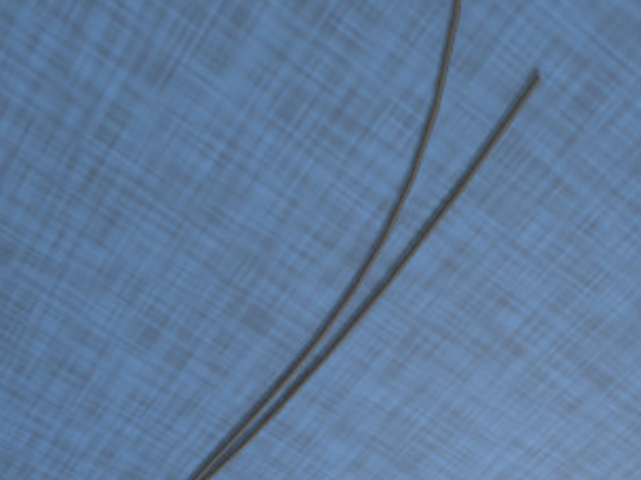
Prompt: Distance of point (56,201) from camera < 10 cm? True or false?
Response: False

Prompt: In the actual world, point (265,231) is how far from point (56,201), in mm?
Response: 99

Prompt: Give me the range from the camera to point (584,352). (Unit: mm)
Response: 322

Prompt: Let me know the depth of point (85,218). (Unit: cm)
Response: 31.7

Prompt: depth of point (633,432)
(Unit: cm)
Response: 33.8

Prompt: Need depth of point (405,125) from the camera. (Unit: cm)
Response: 28.5

